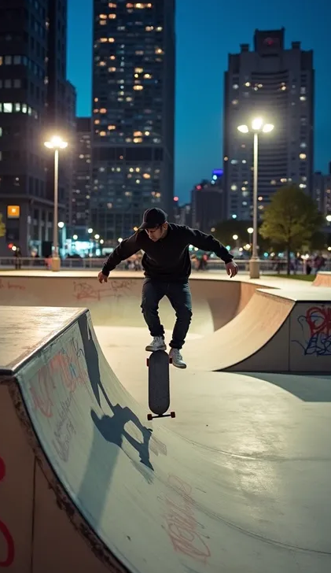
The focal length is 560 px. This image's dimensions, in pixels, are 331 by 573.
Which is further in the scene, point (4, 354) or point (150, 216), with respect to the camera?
point (150, 216)

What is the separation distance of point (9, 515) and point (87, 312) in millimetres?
3680

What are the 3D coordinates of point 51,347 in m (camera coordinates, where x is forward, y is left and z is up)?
(3.47, 0.71, -0.38)

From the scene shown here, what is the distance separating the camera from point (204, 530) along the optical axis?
3.23 metres

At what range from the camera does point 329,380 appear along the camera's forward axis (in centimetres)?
837

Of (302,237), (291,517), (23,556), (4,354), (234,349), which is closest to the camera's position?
(23,556)

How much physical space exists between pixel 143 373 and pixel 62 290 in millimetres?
9506

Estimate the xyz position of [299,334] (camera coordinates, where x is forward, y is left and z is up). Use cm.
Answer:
(904, -217, -78)

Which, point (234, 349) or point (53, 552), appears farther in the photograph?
point (234, 349)

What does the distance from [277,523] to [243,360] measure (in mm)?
5566

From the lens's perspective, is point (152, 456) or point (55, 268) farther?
point (55, 268)

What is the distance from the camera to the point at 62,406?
3250 mm

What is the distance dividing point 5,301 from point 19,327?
13.8 metres

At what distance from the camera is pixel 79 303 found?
1816 cm

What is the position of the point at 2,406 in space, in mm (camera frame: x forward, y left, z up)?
(2557, 750, -553)

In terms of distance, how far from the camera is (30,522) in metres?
2.49

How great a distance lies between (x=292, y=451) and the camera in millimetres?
5229

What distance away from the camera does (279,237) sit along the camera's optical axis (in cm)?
4391

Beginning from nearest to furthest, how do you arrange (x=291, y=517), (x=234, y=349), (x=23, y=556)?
(x=23, y=556), (x=291, y=517), (x=234, y=349)

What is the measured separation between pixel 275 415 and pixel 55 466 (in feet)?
14.3

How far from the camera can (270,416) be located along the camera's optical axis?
21.2 feet

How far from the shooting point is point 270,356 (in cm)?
904

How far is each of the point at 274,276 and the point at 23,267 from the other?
22.1 m
